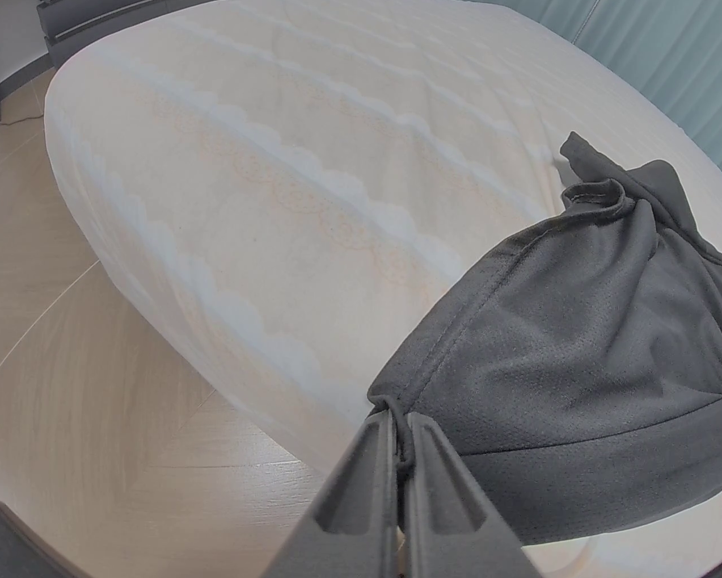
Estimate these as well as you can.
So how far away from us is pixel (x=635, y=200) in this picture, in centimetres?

14.5

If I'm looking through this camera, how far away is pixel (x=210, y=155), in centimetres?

13.7

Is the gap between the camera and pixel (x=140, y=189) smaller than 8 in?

yes

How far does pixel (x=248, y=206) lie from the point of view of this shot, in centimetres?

12.8

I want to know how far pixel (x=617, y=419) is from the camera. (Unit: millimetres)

98

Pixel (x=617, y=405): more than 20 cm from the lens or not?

no

